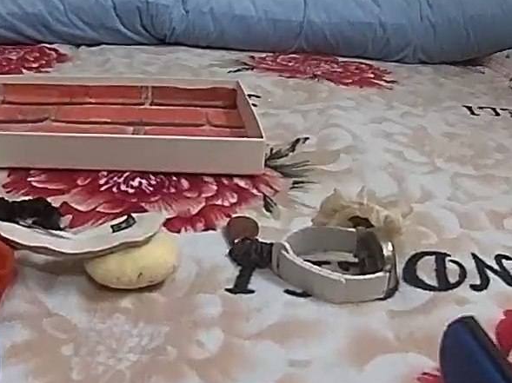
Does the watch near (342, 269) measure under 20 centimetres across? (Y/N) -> Y
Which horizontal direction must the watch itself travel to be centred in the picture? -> Left
